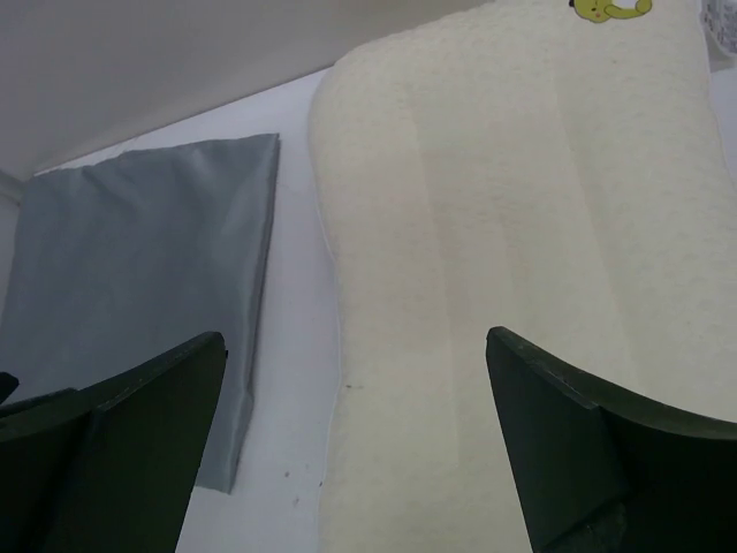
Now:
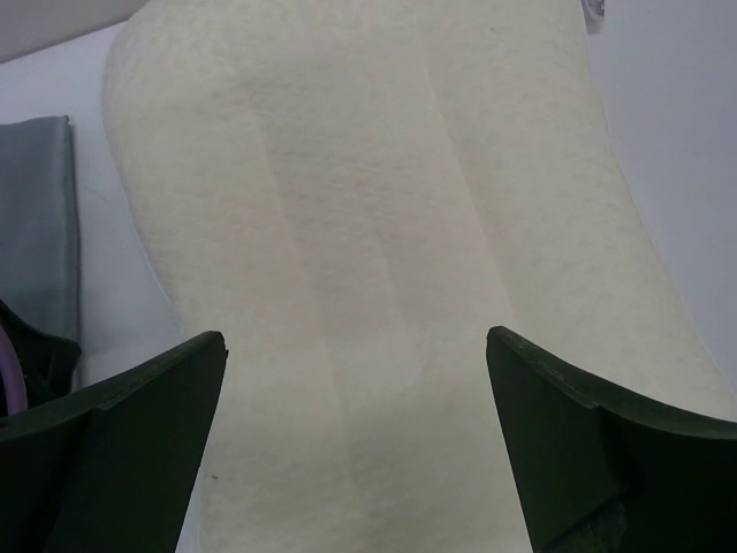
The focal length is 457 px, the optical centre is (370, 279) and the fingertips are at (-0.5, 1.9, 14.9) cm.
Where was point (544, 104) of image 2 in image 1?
[656, 121]
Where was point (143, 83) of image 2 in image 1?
[340, 104]
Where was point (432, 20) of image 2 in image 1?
[564, 56]
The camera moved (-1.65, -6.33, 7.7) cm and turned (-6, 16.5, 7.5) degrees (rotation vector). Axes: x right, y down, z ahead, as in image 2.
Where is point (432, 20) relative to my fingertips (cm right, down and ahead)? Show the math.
Same point in image 1: (564, 56)
Lens distortion: small, but there's too little parallax to triangulate reliably
Depth by eye: about 29.1 cm
Right of the camera: about 4.0 cm
Down from the camera: about -16.7 cm
Offset = (right, down, depth) - fingertips = (4.0, -16.7, 29.1) - (-0.5, 1.9, 14.9) = (4.5, -18.6, 14.2) cm
Would the fingertips close on that exact spot? no
